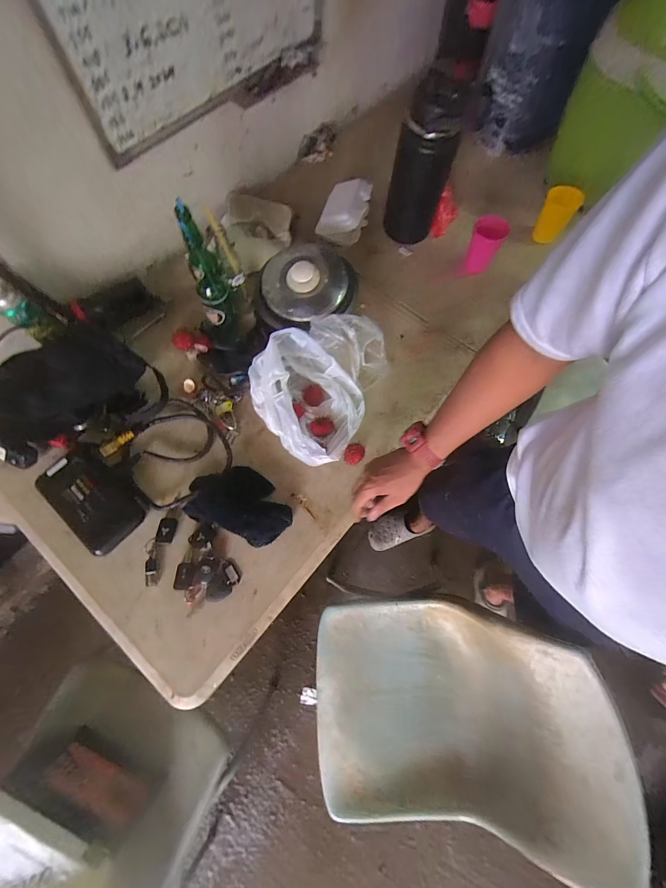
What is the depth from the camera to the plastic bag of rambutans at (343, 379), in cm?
69.6
